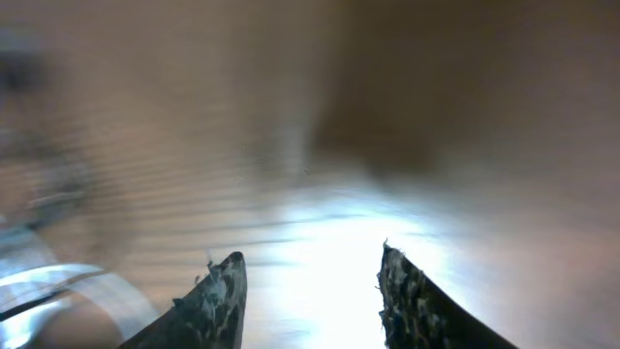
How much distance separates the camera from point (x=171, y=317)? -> It's 2.5 inches away.
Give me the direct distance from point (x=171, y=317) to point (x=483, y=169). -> About 4.4 inches, straight-line.
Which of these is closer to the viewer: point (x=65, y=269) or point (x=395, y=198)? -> Looks like point (x=395, y=198).
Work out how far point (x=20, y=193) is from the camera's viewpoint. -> Somewhere near 7.4 inches.
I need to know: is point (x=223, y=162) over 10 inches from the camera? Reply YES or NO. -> NO
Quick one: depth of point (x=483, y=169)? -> The camera is 4.6 inches from point (x=483, y=169).
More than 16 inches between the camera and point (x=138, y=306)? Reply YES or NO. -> NO
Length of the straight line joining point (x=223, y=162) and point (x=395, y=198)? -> 3.1 inches
